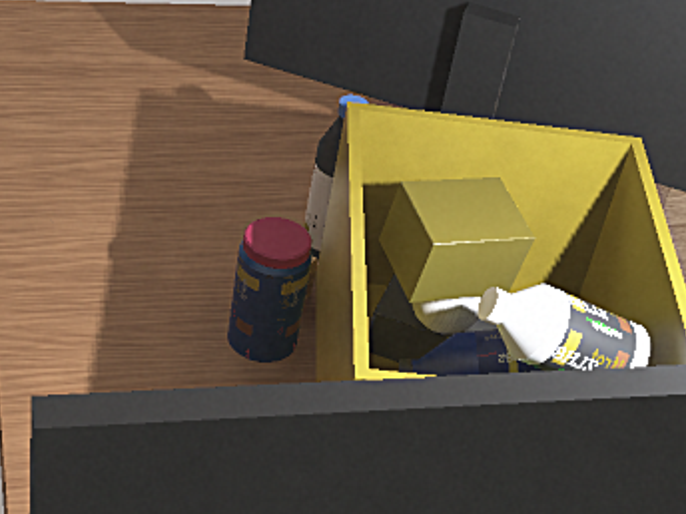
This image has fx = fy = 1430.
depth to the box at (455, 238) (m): 1.3
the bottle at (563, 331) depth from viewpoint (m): 1.2
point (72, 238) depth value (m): 1.5
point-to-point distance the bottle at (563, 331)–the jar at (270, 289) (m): 0.3
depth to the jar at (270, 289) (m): 1.4
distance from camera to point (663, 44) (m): 1.5
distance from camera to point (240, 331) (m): 1.4
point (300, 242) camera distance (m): 1.4
